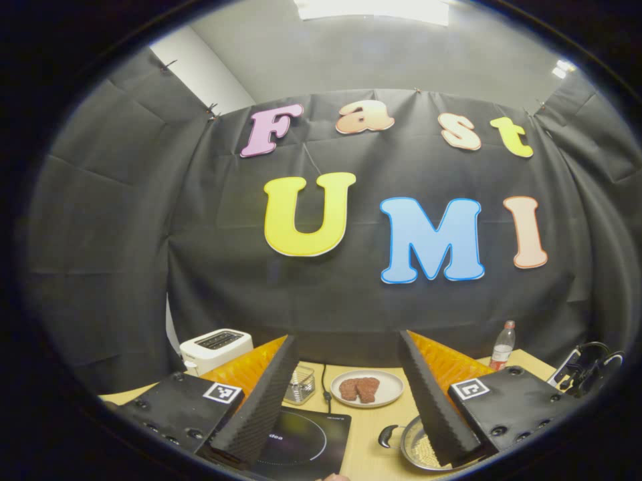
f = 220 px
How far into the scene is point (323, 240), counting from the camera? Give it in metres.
Measured from the camera, point (323, 240) is 0.732 m away.

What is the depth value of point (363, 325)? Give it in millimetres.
Relative to the camera, point (363, 325) sits at a depth of 668 mm.

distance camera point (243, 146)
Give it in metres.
The camera sees point (243, 146) at a depth of 0.918 m.

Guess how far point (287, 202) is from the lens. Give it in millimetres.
The camera sees point (287, 202) at a depth of 788 mm.

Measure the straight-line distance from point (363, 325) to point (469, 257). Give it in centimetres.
The direct distance between point (363, 325) and point (469, 257) works out to 46.8 cm.

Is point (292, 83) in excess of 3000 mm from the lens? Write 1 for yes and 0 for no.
0

